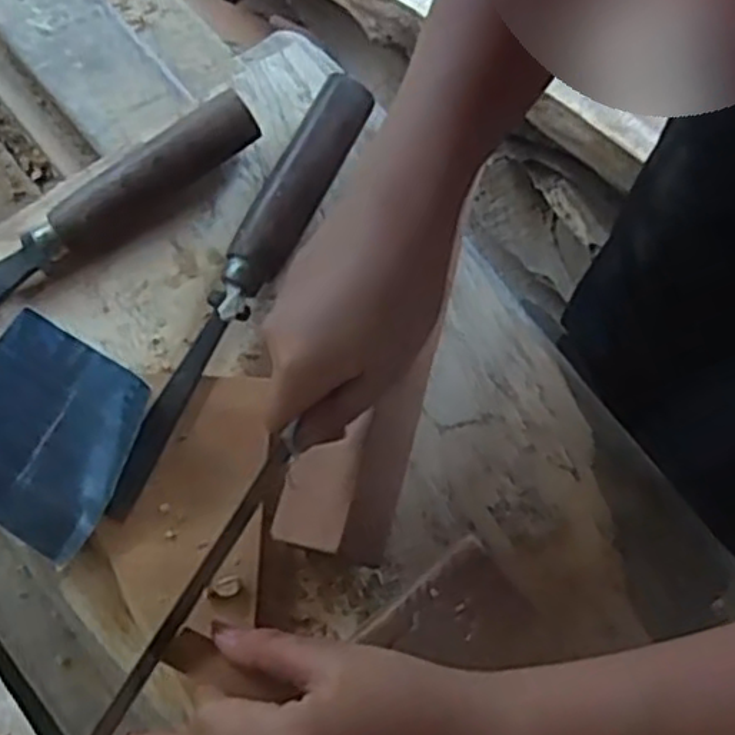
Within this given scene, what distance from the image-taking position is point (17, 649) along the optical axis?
0.44m

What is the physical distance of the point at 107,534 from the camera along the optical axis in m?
0.42

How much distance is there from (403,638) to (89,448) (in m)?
0.18

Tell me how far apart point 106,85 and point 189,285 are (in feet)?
0.51

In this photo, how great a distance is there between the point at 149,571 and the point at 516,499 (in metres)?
0.19

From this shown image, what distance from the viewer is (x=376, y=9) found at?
1.04 m

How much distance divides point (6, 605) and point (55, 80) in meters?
0.32

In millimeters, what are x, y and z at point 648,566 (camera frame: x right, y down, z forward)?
(142, 101, 439)

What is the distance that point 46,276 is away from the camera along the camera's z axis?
463mm

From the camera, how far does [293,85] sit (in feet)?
1.65

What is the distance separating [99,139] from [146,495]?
0.751 ft

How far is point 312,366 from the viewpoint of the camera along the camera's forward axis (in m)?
0.34

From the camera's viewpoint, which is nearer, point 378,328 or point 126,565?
point 378,328

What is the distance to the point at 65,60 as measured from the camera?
531 mm

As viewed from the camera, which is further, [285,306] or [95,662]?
[95,662]

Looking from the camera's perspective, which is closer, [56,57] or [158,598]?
[158,598]

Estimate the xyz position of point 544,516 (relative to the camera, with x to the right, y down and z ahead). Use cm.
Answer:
(9.0, 7.6, 43.8)

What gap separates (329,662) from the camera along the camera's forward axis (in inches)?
12.92

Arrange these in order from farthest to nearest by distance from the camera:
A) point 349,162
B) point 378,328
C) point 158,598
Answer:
1. point 349,162
2. point 158,598
3. point 378,328

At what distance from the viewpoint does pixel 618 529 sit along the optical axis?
0.44 meters

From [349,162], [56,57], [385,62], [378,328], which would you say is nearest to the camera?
[378,328]

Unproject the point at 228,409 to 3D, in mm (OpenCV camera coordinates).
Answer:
(-72, 22, 438)

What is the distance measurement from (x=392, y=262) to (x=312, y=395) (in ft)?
0.21
